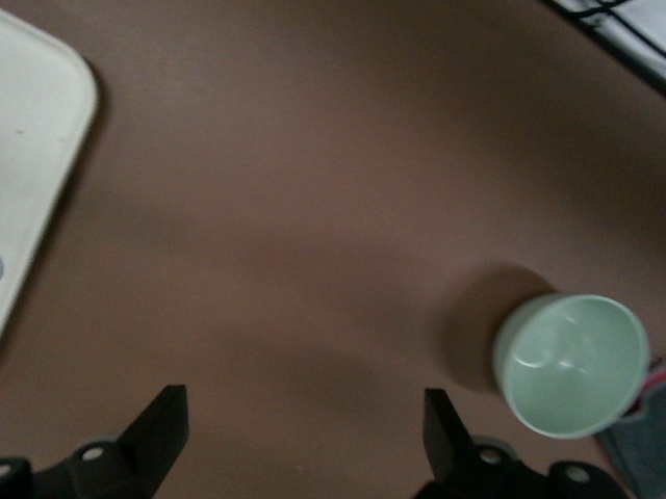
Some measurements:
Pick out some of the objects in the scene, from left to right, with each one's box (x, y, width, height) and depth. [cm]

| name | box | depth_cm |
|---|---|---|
| white plastic tray | [0, 9, 97, 326] | 28.0 |
| light green cup | [493, 293, 156, 146] | 35.8 |
| dark gray cloth | [597, 382, 69, 117] | 37.7 |

